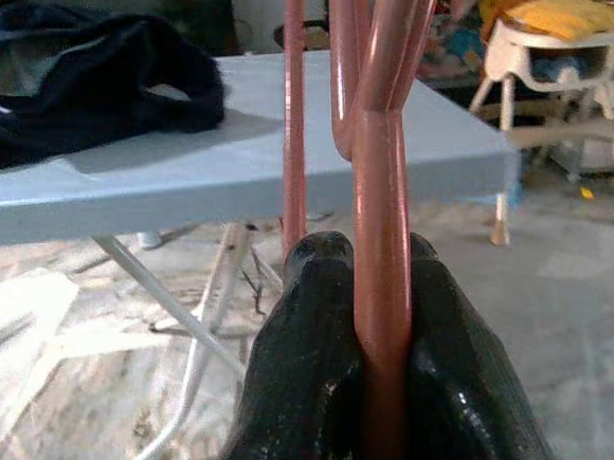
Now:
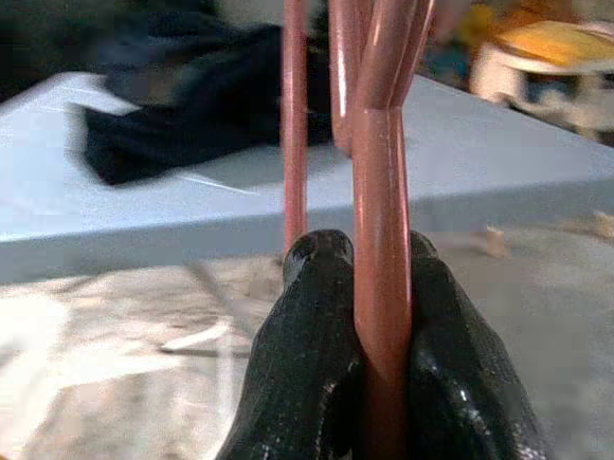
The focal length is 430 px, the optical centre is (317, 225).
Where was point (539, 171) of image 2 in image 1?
hidden
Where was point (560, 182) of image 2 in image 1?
hidden
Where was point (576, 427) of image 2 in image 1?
[548, 426]
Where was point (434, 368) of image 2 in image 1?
on the gripper
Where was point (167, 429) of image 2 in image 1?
[144, 401]
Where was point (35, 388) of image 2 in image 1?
[38, 358]
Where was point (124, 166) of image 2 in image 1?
out of view
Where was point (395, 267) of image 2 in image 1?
on the gripper
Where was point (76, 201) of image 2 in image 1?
out of view
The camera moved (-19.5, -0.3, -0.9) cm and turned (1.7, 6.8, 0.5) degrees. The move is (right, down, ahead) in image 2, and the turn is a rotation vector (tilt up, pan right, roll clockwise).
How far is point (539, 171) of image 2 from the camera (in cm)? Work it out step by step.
In image 1: hidden, so can't triangulate
Depth ≈ 41.6 cm
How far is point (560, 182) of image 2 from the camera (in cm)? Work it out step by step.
In image 1: hidden, so can't triangulate
Depth ≈ 40.9 cm
